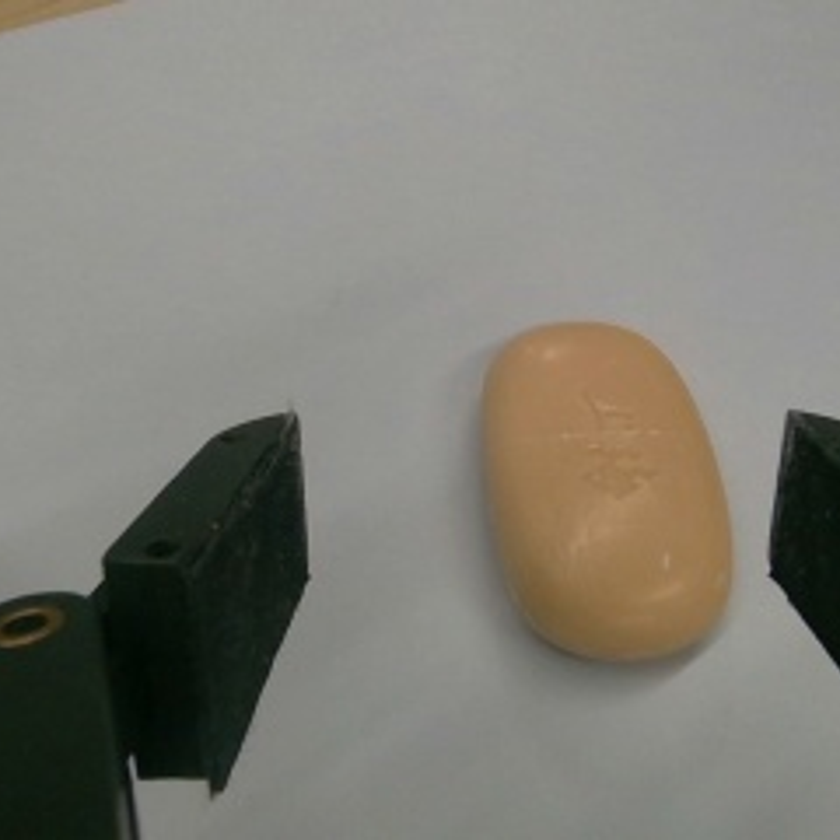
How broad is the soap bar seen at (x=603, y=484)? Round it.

Around 6 centimetres, I'd say.

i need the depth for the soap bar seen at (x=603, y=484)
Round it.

Maybe 18 centimetres.

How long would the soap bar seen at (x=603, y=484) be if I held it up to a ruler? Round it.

I'd say 9 centimetres.

